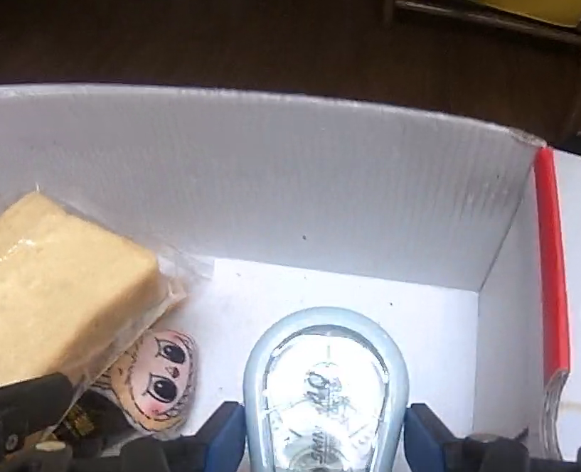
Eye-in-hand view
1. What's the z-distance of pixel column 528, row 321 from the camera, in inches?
7 inches, roughly.
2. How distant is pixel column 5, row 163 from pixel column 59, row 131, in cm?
Just about 5 centimeters.
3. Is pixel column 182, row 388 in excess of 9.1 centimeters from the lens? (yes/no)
Yes
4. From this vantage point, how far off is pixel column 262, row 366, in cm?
I'd estimate 15 centimeters.
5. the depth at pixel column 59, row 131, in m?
Its depth is about 0.24 meters.
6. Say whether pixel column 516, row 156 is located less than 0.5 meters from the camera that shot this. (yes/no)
Yes
